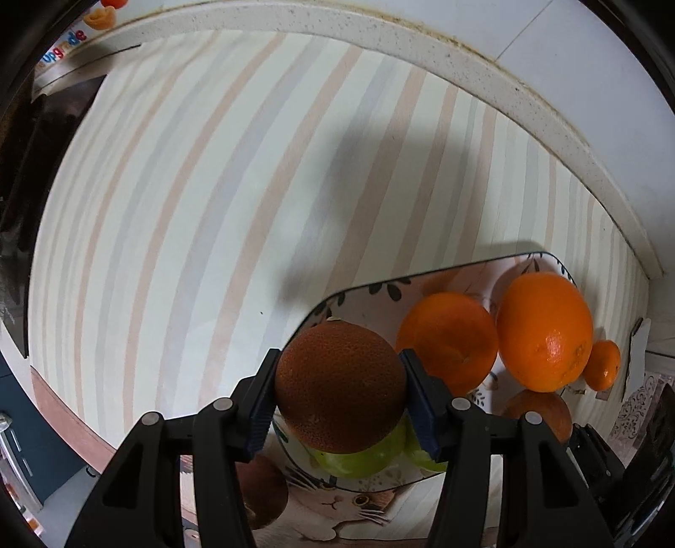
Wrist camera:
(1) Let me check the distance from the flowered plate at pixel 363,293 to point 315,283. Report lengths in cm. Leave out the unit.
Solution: 3.9
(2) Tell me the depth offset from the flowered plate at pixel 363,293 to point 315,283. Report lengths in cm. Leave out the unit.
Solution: 2.4
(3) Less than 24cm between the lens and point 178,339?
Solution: yep
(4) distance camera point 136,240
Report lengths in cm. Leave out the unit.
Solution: 15.8
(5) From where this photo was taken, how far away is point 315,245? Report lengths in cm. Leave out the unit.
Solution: 17.0
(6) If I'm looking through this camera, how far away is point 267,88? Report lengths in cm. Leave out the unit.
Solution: 16.4
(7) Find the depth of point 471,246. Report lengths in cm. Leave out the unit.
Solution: 18.0
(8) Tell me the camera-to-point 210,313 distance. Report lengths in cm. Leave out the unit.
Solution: 16.5
